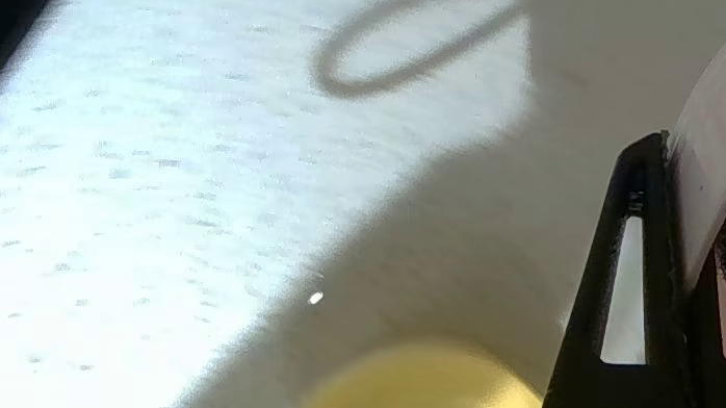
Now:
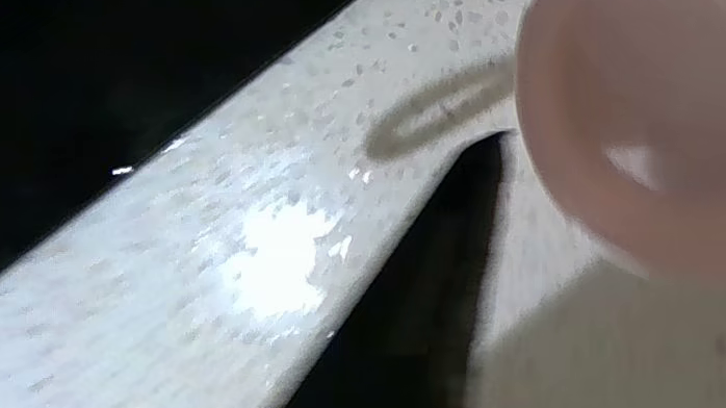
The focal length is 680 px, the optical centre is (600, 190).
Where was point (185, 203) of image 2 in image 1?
[60, 89]
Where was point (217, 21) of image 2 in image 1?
out of view
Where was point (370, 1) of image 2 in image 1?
out of view
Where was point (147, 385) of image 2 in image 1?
[78, 254]
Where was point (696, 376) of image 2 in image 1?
[551, 132]
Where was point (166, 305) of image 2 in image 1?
[73, 181]
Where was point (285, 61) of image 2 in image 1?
out of view
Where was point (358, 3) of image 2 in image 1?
out of view
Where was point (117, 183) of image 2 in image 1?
out of view
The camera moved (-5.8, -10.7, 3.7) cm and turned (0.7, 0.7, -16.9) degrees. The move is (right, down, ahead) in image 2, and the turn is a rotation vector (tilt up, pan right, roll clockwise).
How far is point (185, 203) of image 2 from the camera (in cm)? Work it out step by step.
Same point in image 1: (60, 89)
Lens distortion: small
Without the rotation = (60, 89) rotated by (-0.7, -0.7, 16.9) degrees = (100, -58)
Disparity in y = -58 - 203 = -261 px
Pixels from centre = -58 - 190 = -248 px
Depth = (focal length * move down - pixels from centre * move ahead) / disparity = (680 * (-10.7) - (-248) * 3.7) / (-261) = (-7276 - (-917.6)) / (-261) = -6358.4 / (-261) = 24.4 cm
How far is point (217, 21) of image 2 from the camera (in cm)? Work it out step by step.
Same point in image 1: out of view, so can't triangulate
Depth: about 22.6 cm
